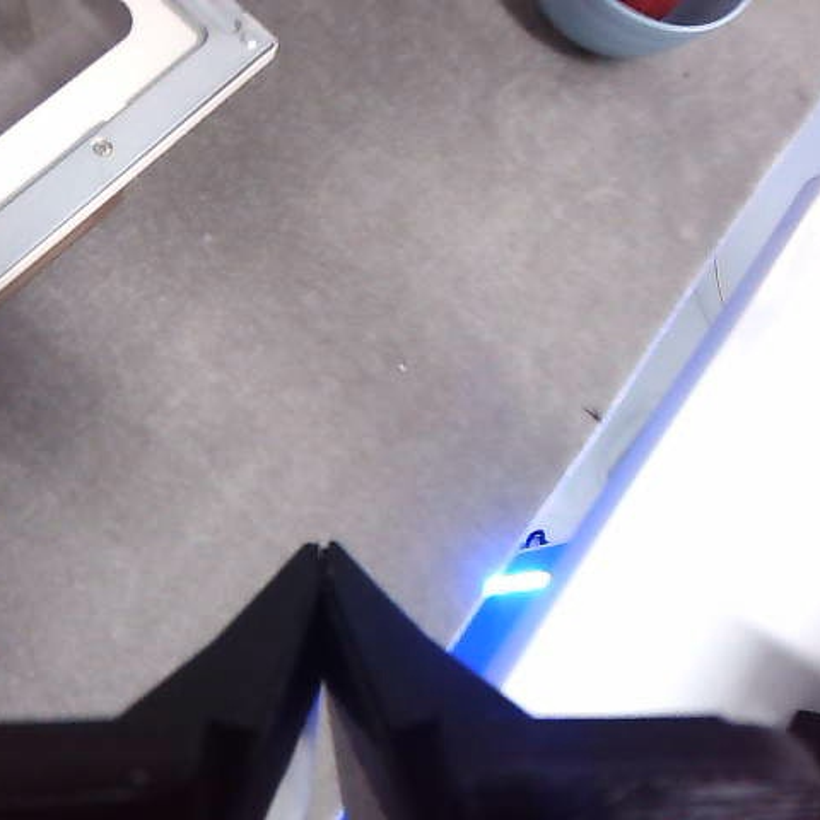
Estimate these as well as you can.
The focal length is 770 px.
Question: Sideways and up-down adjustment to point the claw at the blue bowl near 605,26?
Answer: right: 140 mm / up: 115 mm

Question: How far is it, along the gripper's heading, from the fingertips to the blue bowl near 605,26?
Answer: 310 mm

